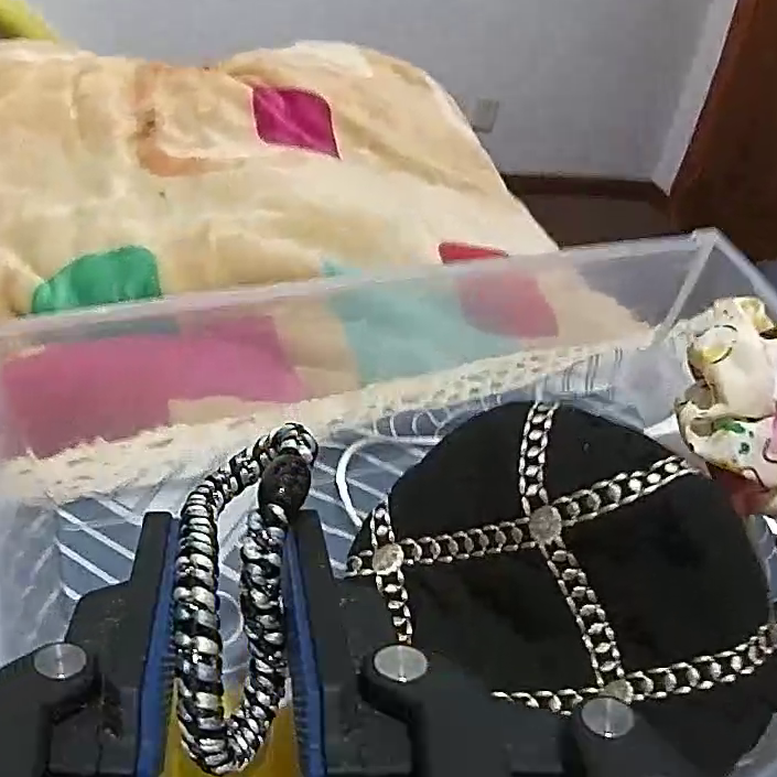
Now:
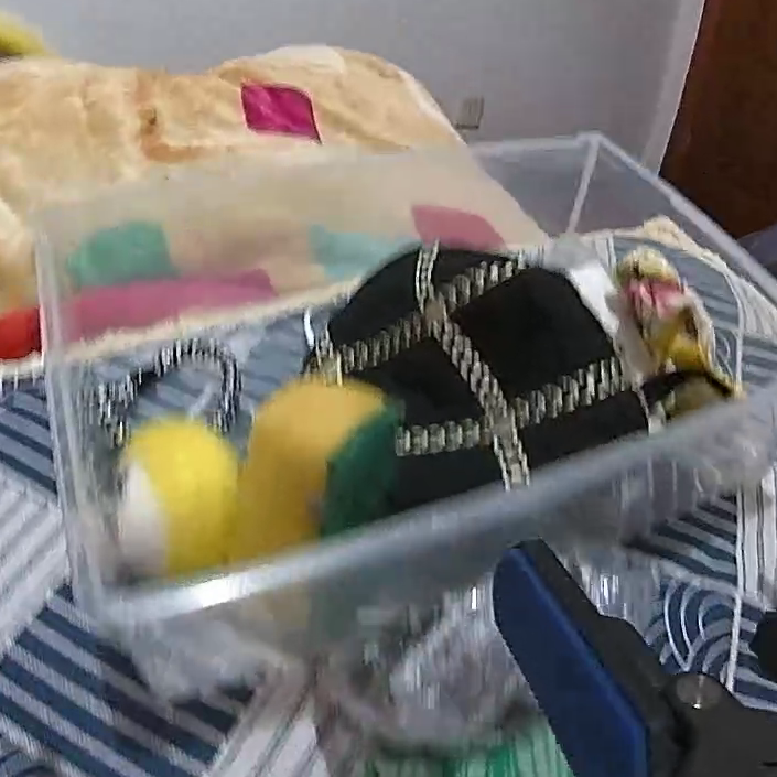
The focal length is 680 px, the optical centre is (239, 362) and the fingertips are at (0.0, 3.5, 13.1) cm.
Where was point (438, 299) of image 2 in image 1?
[550, 512]
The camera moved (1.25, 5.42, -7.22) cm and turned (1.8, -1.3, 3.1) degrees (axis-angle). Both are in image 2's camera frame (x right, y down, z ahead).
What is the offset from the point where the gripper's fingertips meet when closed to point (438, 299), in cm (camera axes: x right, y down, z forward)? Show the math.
Match in image 1: (550, 512)
Lens distortion: large, but it has little effect on this depth
Without the rotation = (550, 512) rotated by (-1.8, 1.3, -3.1) degrees = (580, 518)
Parallax in y = 518 − 299 = 219 px
Pixels from centre = 518 − 362 = 156 px
Depth = (focal length × move down − pixels from centre × move ahead) ÷ parallax = (680 × 5.42 − 156 × (-7.22)) ÷ 219 = (3685.6 − (-1126.32)) ÷ 219 = 4811.92 ÷ 219 = 22.0 cm
Right of the camera ≈ 6.7 cm
Down from the camera ≈ -2.1 cm
From the fingertips = (right, down, depth) − fingertips = (6.7, -2.1, 22.0) − (0.0, 3.5, 13.1) = (6.7, -5.6, 8.9) cm
Would the fingertips close on that exact spot? no
